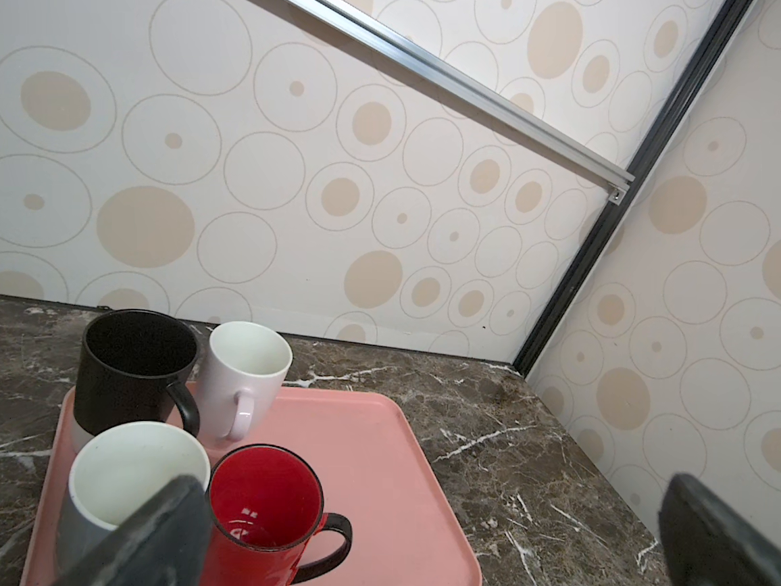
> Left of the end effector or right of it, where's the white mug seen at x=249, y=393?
I'd say left.
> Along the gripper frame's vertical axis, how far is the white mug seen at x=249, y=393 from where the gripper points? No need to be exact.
The TCP, moving up or down in the gripper's own frame to center on the white mug seen at x=249, y=393, needs to go 22 cm down.
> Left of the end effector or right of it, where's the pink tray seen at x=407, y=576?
I'd say left.
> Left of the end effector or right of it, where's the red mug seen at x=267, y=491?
I'd say left.
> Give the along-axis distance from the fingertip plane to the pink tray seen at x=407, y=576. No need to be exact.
19 cm more.
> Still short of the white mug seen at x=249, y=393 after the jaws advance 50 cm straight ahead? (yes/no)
no
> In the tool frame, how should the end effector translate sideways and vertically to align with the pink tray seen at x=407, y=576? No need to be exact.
Move 2 cm to the left and 38 cm down.
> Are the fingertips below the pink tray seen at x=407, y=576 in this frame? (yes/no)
No.
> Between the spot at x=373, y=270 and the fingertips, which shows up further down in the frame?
In the frame, the fingertips appear further down.
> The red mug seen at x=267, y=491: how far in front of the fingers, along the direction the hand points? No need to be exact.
That'd be 19 cm.
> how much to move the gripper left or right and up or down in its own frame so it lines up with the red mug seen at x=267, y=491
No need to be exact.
Aligning the claw with the red mug seen at x=267, y=491 in the end effector's frame takes 14 cm to the left and 26 cm down.
